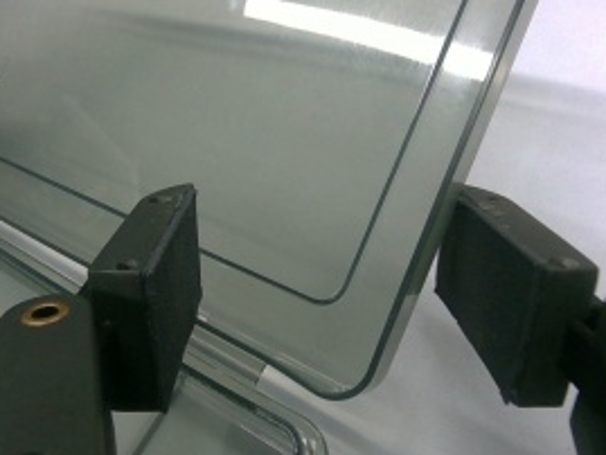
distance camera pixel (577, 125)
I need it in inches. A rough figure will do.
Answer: approx. 6 inches
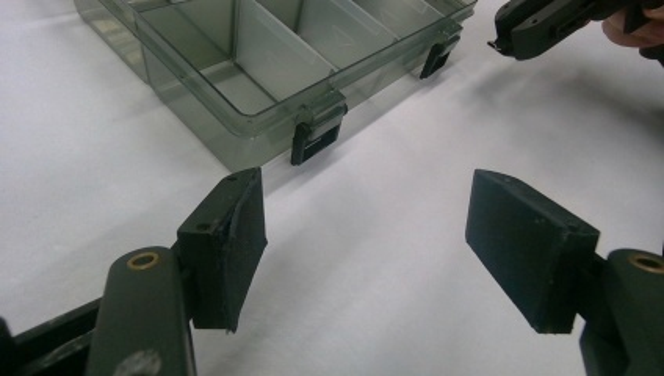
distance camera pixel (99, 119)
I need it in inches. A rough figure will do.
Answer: approx. 6 inches
